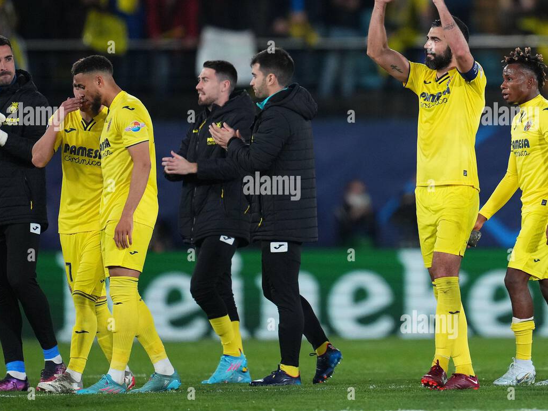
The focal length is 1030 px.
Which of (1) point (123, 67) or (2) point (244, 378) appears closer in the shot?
(2) point (244, 378)

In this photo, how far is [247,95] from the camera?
808 centimetres

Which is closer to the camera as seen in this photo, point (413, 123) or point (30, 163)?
point (30, 163)

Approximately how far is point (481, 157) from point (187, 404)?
827cm

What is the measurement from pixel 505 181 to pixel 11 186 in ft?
12.3

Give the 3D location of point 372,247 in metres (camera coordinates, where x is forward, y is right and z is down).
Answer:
(13.70, 1.31, 0.55)

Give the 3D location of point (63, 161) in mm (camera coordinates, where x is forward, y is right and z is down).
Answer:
(7756, -1585, -333)

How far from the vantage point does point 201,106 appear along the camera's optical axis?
13.7 metres

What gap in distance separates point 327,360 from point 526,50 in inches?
111

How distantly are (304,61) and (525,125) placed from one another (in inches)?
272

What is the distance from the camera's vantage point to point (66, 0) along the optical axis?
1511 centimetres

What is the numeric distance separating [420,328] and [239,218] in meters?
5.27

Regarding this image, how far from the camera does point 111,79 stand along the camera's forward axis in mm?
7370

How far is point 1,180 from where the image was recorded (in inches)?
303

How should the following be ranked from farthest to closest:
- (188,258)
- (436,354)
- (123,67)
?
1. (123,67)
2. (188,258)
3. (436,354)

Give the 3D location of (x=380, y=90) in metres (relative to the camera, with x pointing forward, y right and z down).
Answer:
(14.39, 1.49, -1.60)

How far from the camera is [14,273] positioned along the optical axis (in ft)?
24.8

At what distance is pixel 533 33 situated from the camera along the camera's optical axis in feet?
49.9

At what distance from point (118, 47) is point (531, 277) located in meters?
8.45

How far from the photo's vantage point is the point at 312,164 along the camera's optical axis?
7760 mm

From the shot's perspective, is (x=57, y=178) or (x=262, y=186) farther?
(x=57, y=178)

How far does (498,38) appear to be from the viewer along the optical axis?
1418cm

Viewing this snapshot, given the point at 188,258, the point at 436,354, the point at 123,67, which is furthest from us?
the point at 123,67
